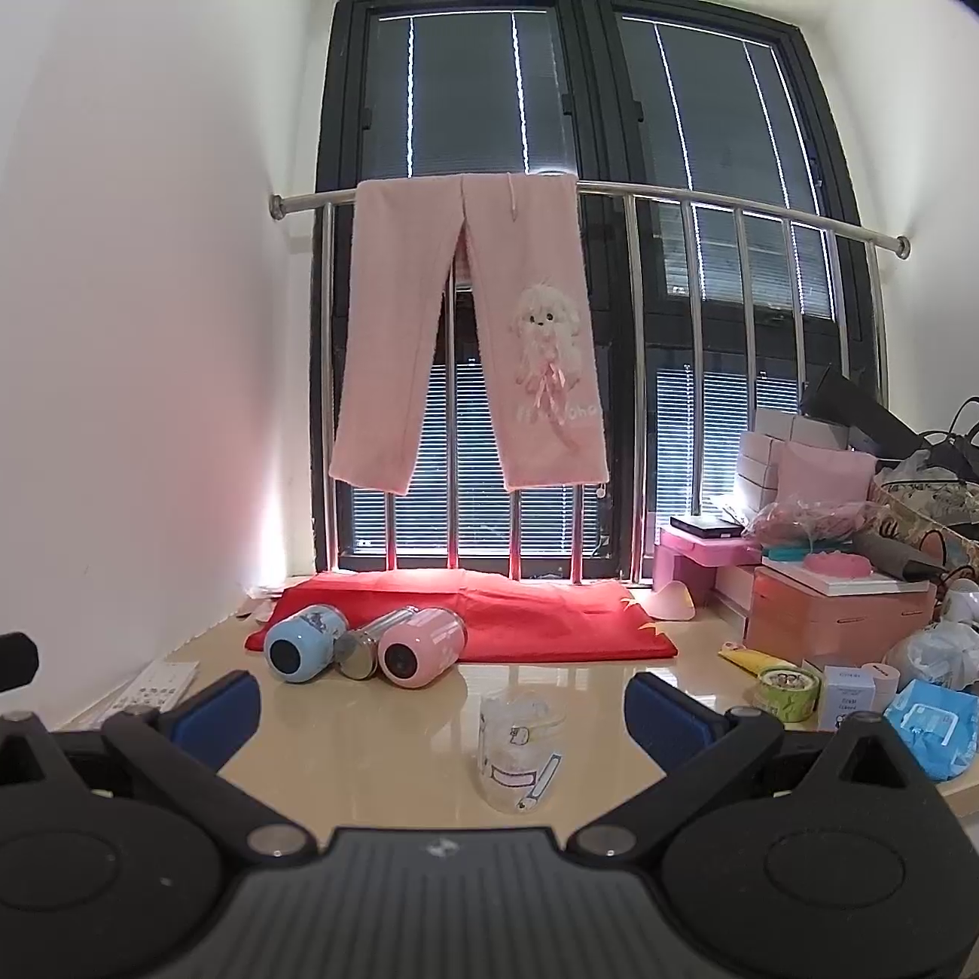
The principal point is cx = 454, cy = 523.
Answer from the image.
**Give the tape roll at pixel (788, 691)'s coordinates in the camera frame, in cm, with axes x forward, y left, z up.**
(52.2, -37.9, -16.7)

